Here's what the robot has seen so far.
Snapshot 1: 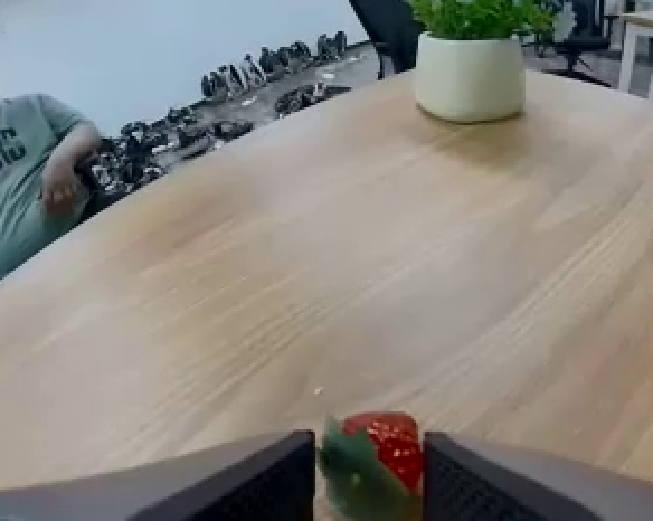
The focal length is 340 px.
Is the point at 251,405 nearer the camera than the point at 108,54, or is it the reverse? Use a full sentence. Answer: Between the point at 251,405 and the point at 108,54, the one that comes first in depth is the point at 251,405.
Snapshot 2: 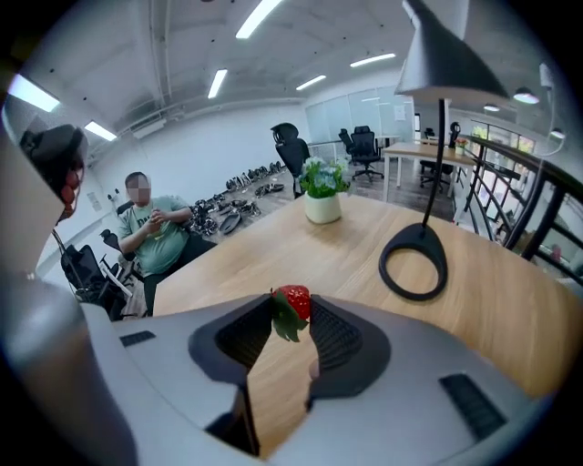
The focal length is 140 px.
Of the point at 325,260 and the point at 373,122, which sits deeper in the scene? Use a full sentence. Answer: Of the two, the point at 325,260 and the point at 373,122, the farther is the point at 373,122.
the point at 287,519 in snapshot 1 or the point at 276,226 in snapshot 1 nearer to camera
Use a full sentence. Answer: Measured from the camera, the closer of the point at 287,519 in snapshot 1 and the point at 276,226 in snapshot 1 is the point at 287,519 in snapshot 1.
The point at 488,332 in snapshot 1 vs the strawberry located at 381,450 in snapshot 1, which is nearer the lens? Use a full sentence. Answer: Of the two, the point at 488,332 in snapshot 1 and the strawberry located at 381,450 in snapshot 1, the one nearest the camera is the strawberry located at 381,450 in snapshot 1.
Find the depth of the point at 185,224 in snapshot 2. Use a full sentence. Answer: The depth of the point at 185,224 in snapshot 2 is 90 centimeters.
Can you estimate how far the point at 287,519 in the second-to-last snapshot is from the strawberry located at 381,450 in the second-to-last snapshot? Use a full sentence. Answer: The strawberry located at 381,450 in the second-to-last snapshot and the point at 287,519 in the second-to-last snapshot are 4 centimeters apart.
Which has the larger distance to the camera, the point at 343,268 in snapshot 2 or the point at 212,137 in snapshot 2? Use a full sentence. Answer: When the point at 343,268 in snapshot 2 and the point at 212,137 in snapshot 2 are compared by camera distance, the farther is the point at 212,137 in snapshot 2.
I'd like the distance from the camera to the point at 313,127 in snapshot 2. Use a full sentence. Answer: The distance from the camera to the point at 313,127 in snapshot 2 comes out to 496 centimeters.
